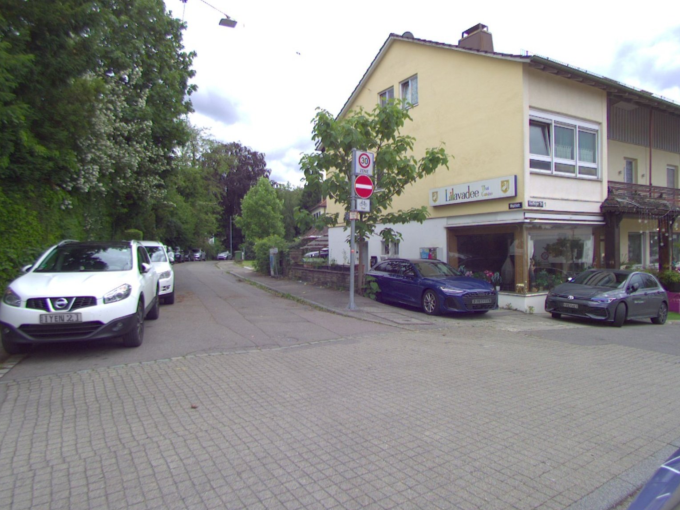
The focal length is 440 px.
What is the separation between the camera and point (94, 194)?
1216 cm

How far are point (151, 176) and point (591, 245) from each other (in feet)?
48.8

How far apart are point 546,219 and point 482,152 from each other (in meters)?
2.81

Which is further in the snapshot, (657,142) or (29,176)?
(657,142)

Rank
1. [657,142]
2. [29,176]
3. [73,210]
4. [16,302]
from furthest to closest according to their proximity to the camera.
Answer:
[657,142] > [73,210] > [29,176] > [16,302]

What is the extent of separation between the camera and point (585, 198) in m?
14.6

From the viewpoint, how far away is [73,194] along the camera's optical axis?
10.9 meters

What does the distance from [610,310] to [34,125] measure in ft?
45.7

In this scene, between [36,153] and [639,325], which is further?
[639,325]

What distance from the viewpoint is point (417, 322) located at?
958 cm

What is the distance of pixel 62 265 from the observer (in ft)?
25.4

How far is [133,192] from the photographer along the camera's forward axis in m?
14.2

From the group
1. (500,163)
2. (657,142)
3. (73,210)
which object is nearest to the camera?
(73,210)

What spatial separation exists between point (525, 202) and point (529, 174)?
787mm

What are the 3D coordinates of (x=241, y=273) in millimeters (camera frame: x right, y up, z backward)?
(-5393, -972, -23871)

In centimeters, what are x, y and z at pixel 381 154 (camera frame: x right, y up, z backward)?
(118, 278, -1269)

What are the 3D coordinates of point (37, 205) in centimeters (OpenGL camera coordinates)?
(-648, 103, -916)

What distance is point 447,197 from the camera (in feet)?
50.5

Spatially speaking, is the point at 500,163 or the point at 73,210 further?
the point at 500,163

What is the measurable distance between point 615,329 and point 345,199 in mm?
7128

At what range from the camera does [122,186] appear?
523 inches

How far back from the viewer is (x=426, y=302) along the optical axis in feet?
38.9

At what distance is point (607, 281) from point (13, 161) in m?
15.6
